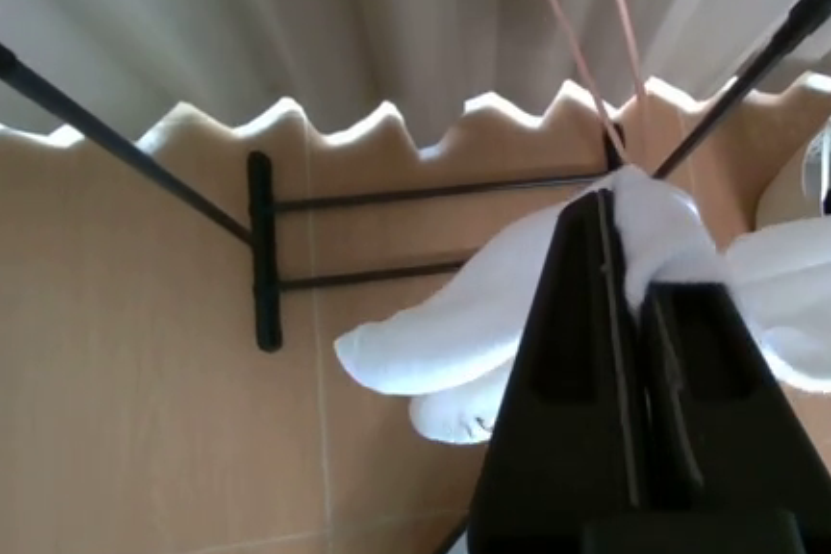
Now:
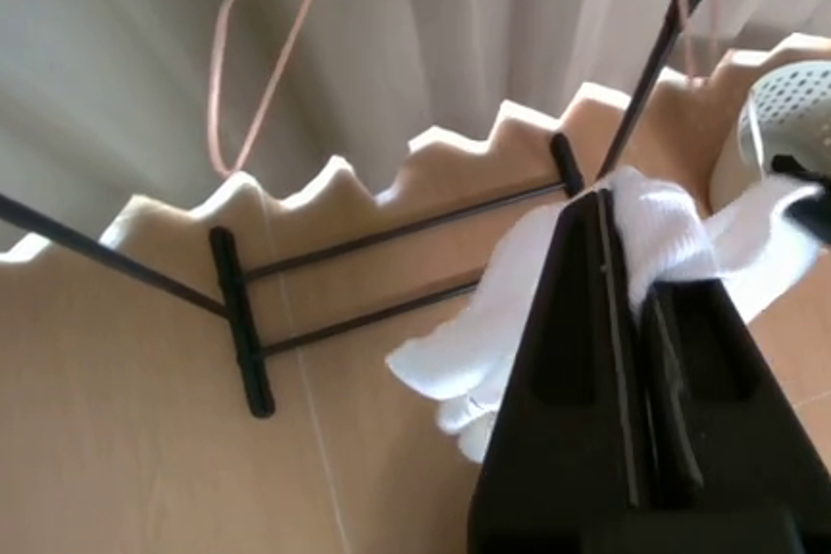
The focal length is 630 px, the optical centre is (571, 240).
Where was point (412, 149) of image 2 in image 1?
[466, 109]
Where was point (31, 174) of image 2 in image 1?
[84, 64]
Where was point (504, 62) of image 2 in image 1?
[578, 41]
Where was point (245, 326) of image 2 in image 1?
[267, 257]
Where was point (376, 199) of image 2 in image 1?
[419, 153]
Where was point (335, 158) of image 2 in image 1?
[386, 104]
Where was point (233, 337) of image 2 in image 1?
[253, 266]
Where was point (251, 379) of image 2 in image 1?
[263, 312]
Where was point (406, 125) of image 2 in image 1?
[465, 85]
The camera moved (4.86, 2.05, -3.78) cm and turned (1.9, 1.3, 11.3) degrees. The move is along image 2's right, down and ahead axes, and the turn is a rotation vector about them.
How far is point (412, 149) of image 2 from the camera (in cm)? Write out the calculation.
Match in image 1: (466, 109)
Lens distortion: small
Without the rotation = (466, 109) rotated by (-1.9, -1.3, -11.3) degrees = (430, 154)
Disparity in x = 430 − 412 = 18 px
Pixels from centre = 430 − 571 = -141 px
Depth = (focal length × move right − pixels from centre × move ahead) / disparity = (630 × 4.86 − (-141) × (-3.78)) / 18 = (3061.8 − 532.98) / 18 = 2528.82 / 18 = 140.5 cm
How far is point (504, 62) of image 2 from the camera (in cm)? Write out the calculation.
Match in image 1: (578, 41)
Lens distortion: small
Without the rotation = (578, 41) rotated by (-1.9, -1.3, -11.3) degrees = (527, 67)
Disparity in x = 527 − 504 = 23 px
Pixels from centre = 527 − 571 = -44 px
Depth = (focal length × move right − pixels from centre × move ahead) / disparity = (630 × 4.86 − (-44) × (-3.78)) / 23 = (3061.8 − 166.32) / 23 = 2895.48 / 23 = 125.9 cm
